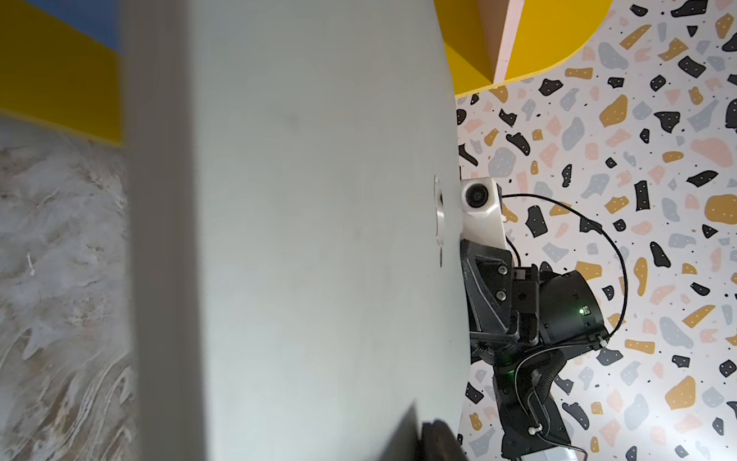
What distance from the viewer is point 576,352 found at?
378 millimetres

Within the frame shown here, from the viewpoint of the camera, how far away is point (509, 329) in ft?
0.96

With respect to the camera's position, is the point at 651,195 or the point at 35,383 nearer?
the point at 35,383

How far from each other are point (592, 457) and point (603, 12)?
27.45 inches

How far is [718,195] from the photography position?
2.246 ft

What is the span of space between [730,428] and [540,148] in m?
0.55

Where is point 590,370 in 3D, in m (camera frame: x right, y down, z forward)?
(0.417, 0.246, 0.719)

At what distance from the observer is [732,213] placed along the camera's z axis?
26.73 inches

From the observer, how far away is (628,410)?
69.6 cm

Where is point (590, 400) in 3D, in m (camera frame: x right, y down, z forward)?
(0.415, 0.296, 0.714)

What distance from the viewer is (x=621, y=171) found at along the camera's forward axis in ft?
2.36

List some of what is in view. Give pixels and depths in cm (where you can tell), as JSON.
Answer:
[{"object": "terrazzo wall", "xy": [709, 225], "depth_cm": 68.7}, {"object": "silver-grey laptop lid", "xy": [311, 138]}]

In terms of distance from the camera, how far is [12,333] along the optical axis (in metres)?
0.27

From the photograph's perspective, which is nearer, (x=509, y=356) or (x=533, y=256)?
(x=509, y=356)

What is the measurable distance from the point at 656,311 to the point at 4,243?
2.993 feet

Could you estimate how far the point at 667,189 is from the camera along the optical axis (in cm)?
70.3

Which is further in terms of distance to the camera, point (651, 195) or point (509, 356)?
point (651, 195)

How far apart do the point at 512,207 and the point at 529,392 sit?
449 millimetres
